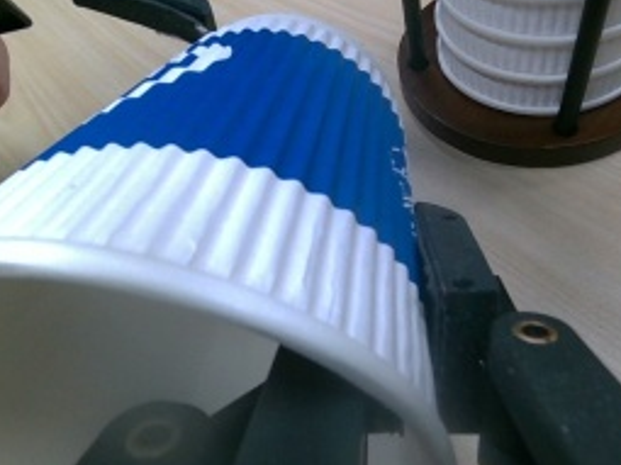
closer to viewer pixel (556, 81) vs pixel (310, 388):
Pixel (310, 388).
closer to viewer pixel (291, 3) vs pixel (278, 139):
Pixel (278, 139).
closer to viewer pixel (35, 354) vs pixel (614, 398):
Pixel (614, 398).
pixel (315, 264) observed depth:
6.5 cm.
